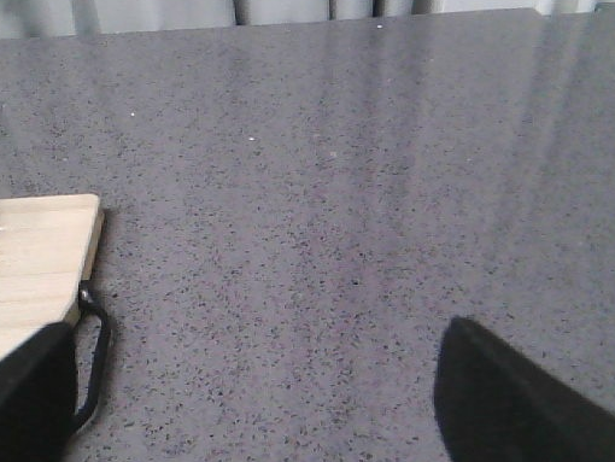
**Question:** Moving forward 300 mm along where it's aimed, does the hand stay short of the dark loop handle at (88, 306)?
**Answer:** no

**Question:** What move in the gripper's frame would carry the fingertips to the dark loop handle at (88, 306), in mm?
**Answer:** 100 mm left, 105 mm down, 199 mm forward

